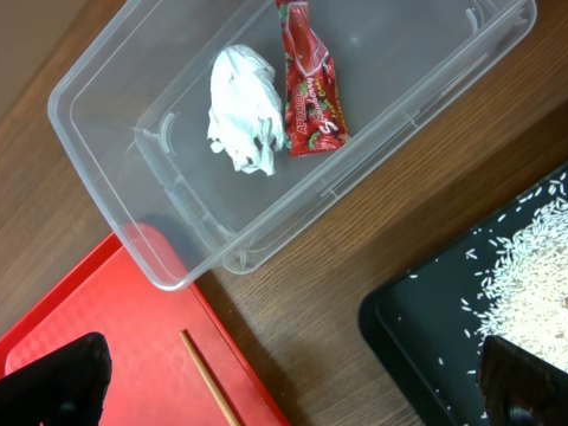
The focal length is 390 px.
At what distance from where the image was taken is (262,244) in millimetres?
343

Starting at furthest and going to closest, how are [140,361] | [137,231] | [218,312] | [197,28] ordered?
1. [140,361]
2. [218,312]
3. [197,28]
4. [137,231]

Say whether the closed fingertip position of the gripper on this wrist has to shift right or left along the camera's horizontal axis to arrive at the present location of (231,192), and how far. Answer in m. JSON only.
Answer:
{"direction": "left", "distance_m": 0.050}

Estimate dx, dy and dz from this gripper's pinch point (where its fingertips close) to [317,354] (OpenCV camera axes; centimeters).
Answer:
(2.7, 8.7, 23.6)

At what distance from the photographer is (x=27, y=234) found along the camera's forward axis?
1.448ft

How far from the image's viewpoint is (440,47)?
0.972ft

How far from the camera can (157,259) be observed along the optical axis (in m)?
0.27

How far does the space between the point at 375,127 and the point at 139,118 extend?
0.818 feet

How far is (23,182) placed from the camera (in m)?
0.44

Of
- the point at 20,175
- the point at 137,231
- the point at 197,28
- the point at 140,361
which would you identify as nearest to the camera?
the point at 137,231

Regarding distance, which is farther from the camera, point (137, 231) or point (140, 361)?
point (140, 361)

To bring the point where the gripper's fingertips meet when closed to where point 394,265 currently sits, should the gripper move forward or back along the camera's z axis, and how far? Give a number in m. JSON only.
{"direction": "forward", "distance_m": 0.215}

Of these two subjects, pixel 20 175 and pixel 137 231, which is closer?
pixel 137 231

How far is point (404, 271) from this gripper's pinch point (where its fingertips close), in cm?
23.3

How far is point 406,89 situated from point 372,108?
0.03 meters

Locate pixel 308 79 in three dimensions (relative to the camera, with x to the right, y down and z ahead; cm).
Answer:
(2.0, -10.9, 31.2)

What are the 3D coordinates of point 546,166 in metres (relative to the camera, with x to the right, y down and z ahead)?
(0.193, -0.034, 0.275)

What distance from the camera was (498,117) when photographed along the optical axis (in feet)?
0.94

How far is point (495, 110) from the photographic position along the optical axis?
0.29 meters

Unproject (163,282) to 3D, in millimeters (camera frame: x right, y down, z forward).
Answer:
(-79, 46, 255)

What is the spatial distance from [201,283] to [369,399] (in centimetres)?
18.0

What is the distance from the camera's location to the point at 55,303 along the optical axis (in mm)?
418

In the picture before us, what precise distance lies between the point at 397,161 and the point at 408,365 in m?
0.16

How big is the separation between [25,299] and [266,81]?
0.37 m

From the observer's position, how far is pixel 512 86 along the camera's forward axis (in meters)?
0.28

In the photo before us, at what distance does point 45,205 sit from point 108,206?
0.21 m

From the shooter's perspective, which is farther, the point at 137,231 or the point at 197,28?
the point at 197,28
